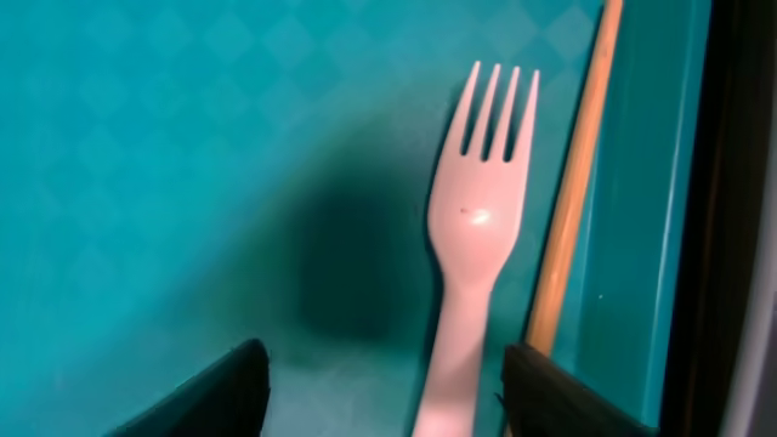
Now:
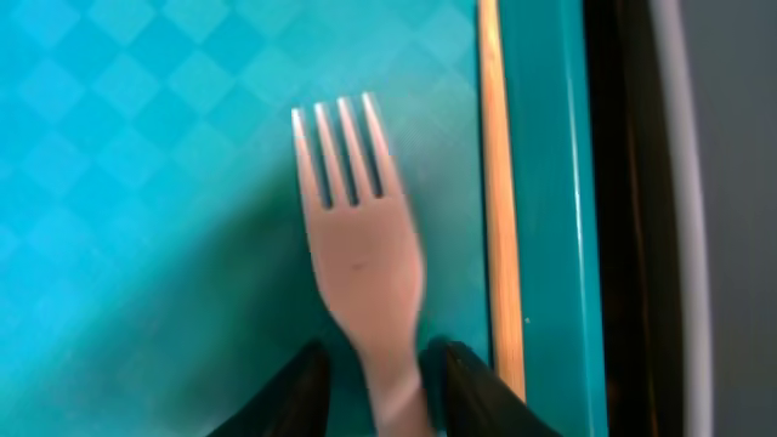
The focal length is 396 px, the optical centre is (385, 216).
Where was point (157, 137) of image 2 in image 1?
[303, 90]
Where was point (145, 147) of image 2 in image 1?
[291, 97]
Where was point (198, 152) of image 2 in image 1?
[335, 107]
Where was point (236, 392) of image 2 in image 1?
[336, 316]
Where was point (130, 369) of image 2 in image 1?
[253, 281]
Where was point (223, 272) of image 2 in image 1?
[342, 213]
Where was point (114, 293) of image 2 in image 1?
[249, 216]
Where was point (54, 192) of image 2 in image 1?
[213, 124]
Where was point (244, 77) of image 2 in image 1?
[384, 48]
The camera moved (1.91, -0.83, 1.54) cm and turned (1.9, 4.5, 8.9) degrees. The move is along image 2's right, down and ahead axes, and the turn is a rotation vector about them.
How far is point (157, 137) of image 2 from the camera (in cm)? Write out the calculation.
Match in image 1: (303, 90)
Lens distortion: small
Without the rotation = (303, 90) rotated by (-1.9, -4.5, -8.9) degrees = (253, 118)
Disparity in x = 253 - 157 = 96 px
Pixels from centre = 253 - 385 = -132 px
Depth = (focal length * move right - pixels from centre * move ahead) / disparity = (396 * 1.91 - (-132) * 1.54) / 96 = (756.36 - (-203.28)) / 96 = 959.64 / 96 = 10.0 cm
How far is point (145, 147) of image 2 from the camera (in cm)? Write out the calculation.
Match in image 1: (291, 97)
Lens distortion: small
Without the rotation = (291, 97) rotated by (-1.9, -4.5, -8.9) degrees = (242, 127)
Disparity in x = 242 - 145 = 97 px
Pixels from centre = 242 - 385 = -143 px
Depth = (focal length * move right - pixels from centre * move ahead) / disparity = (396 * 1.91 - (-143) * 1.54) / 97 = (756.36 - (-220.22)) / 97 = 976.58 / 97 = 10.1 cm
